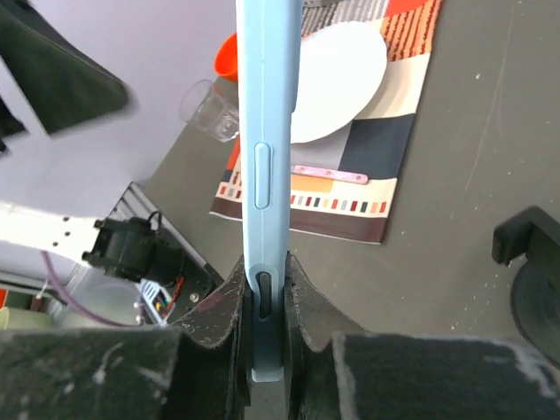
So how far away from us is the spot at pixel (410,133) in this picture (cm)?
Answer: 43.8 centimetres.
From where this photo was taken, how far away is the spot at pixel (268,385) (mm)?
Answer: 413 millimetres.
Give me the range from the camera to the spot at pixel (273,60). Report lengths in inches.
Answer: 3.1 inches.
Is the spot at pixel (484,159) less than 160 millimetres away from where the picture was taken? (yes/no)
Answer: No.
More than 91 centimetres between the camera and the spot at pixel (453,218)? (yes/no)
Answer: No.
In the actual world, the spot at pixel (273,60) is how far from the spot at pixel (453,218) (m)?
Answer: 0.349 metres.
